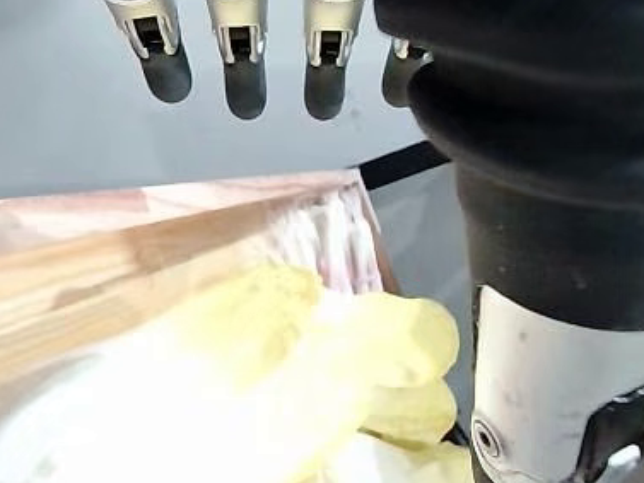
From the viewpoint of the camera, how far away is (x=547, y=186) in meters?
0.067

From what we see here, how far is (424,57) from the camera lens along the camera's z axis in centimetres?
15.2

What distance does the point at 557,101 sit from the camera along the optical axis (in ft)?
0.202

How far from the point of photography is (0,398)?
0.114m

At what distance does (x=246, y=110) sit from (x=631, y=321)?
152 mm

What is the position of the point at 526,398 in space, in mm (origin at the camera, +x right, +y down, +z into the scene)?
(37, 28, 96)

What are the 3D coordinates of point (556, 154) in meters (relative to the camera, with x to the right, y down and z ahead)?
(0.028, -0.011, 0.064)

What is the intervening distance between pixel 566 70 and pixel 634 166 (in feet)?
0.049

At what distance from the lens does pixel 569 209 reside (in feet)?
0.232

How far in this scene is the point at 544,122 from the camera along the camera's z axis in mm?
64

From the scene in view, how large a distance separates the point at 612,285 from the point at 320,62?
5.08 inches

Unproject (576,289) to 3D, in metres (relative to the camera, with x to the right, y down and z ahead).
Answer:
(0.037, 0.007, 0.078)

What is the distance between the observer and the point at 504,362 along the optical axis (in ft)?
0.311

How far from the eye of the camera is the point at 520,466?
10.7cm

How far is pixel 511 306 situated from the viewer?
3.43 inches
